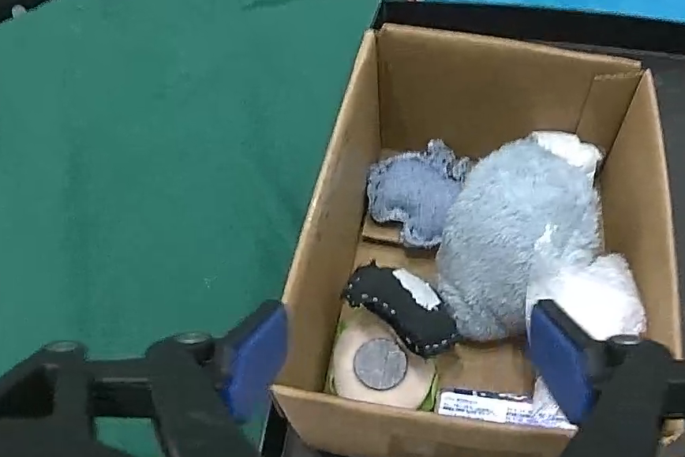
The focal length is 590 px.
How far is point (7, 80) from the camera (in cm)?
46.1
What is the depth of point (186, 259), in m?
0.349
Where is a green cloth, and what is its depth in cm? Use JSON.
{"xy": [62, 136], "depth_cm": 41.7}
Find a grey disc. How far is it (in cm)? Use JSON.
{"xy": [378, 365], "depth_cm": 25.4}
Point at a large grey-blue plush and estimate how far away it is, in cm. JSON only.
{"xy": [522, 230], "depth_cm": 25.2}
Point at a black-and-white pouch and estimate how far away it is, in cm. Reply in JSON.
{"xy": [402, 312], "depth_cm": 24.7}
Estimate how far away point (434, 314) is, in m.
0.251
